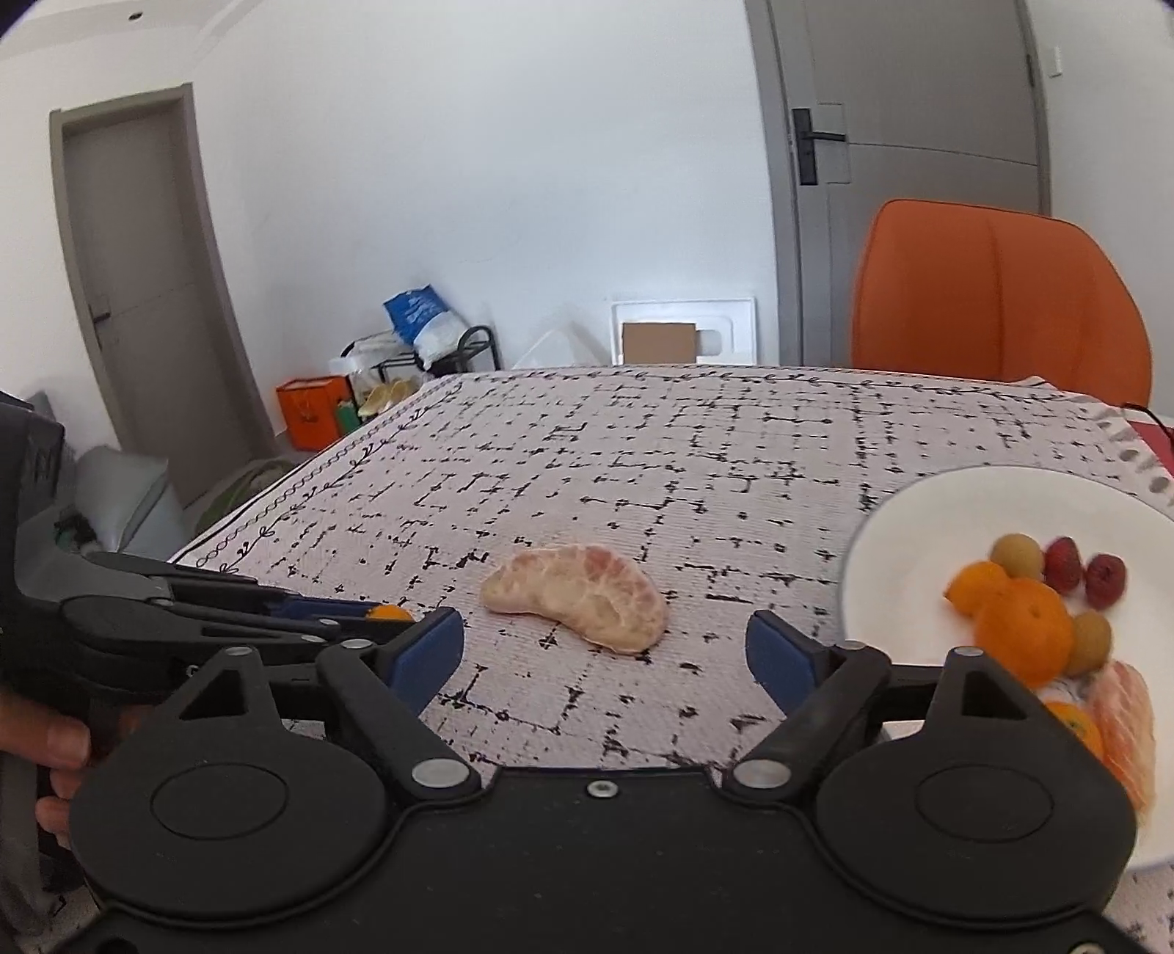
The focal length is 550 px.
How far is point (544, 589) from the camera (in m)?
0.240
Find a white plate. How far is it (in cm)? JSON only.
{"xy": [916, 530], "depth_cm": 20.7}
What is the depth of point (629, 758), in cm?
17.2
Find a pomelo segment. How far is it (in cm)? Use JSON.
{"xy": [582, 599], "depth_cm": 23.0}
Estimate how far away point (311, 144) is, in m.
1.714
